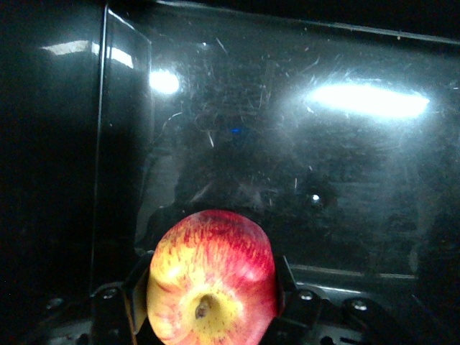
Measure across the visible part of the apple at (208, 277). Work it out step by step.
Real size: about 6.0 cm
Edge pixels: (149, 277), (274, 277)
Apparent size = 274 - 149 = 125 px
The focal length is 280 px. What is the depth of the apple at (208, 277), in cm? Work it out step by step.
Distance = focal length * real size / apparent size = 280 * 6.0 / 125 = 13.4 cm
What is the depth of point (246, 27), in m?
0.166
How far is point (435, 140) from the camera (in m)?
0.171
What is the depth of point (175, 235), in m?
0.136
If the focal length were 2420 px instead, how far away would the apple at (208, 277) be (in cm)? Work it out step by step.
Distance = focal length * real size / apparent size = 2420 * 6.0 / 125 = 116.2 cm
